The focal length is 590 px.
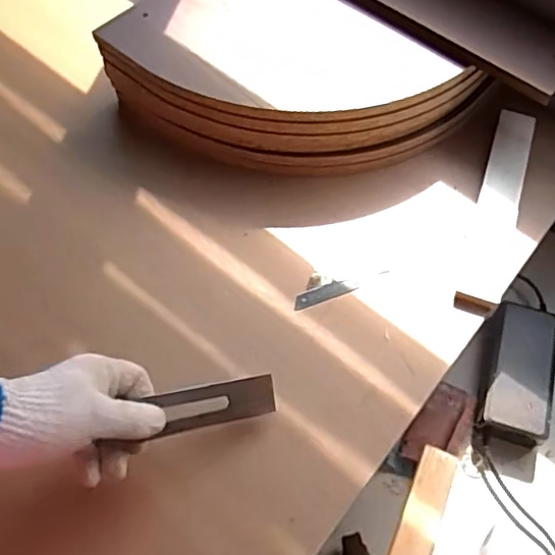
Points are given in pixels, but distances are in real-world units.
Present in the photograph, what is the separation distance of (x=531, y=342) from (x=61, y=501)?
57.4 centimetres

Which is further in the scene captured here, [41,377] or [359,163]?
[359,163]

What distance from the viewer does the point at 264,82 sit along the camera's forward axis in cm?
69.0

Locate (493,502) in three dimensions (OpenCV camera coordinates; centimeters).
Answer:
(26.9, 27.8, 74.9)

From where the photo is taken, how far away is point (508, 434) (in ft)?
2.483

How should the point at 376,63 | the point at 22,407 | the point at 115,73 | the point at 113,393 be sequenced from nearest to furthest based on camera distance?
the point at 22,407
the point at 113,393
the point at 376,63
the point at 115,73

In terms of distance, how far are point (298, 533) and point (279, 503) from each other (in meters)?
0.031

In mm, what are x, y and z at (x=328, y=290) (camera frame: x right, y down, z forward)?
(58, 14, 671)

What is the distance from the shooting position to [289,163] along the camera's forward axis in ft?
2.377

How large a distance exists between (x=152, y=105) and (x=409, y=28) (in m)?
0.334

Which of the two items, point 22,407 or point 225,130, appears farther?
point 225,130

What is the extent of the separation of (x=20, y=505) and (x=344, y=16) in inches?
25.09

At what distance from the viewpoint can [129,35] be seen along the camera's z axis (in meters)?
0.715

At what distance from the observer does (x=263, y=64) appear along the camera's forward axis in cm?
71.0

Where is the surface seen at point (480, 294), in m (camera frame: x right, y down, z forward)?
(0.226, 0.019, 0.649)

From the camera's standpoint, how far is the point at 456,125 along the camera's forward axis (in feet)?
2.421

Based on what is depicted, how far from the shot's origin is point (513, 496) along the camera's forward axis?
749mm

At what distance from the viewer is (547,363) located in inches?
30.25

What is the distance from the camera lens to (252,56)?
716mm

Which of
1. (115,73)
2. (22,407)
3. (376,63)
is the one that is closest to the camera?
(22,407)

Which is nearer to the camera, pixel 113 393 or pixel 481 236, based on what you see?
pixel 113 393

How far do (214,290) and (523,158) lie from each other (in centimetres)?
40.7

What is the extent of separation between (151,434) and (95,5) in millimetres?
739
